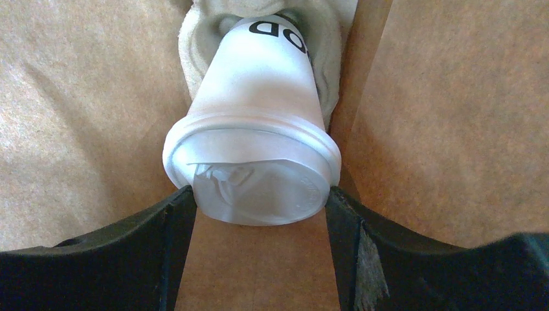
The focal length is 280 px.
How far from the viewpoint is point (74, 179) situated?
0.823ft

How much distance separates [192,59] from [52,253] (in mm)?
190

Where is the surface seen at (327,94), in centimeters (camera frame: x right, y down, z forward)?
(4.4, -5.3, 23.5)

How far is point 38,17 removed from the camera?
21.7cm

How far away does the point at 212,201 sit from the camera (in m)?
0.143

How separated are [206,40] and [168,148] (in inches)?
4.81

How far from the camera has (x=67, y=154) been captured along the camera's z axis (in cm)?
24.5

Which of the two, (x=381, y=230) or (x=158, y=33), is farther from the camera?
(x=158, y=33)

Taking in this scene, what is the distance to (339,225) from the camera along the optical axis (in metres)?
0.117

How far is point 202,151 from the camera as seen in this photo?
0.124 meters

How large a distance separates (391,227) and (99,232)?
0.089 metres

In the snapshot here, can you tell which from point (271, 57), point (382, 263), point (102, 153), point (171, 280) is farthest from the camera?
point (102, 153)

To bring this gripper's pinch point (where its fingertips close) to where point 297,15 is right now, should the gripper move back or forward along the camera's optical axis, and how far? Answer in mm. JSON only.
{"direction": "forward", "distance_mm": 67}

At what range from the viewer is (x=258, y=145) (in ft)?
0.395

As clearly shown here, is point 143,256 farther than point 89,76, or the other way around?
point 89,76

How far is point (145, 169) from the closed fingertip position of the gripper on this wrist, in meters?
0.150

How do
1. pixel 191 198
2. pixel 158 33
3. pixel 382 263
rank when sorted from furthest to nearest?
pixel 158 33 > pixel 191 198 > pixel 382 263

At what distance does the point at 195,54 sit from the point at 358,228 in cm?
18.3

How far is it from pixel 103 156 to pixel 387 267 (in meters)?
0.256

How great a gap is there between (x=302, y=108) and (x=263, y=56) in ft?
0.141

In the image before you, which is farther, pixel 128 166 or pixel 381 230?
pixel 128 166

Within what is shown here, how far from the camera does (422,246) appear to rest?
6.8cm

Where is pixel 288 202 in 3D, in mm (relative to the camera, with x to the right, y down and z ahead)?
(7, 22, 143)

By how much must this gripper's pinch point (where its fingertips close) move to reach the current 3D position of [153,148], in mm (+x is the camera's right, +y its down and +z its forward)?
(-101, -27, 100)

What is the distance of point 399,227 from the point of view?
0.090 metres

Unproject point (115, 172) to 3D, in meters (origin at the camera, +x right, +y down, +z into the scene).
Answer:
(-0.144, 0.013, 0.252)

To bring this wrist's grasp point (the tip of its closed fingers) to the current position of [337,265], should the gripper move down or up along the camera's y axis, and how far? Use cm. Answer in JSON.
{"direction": "down", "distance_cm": 2.9}
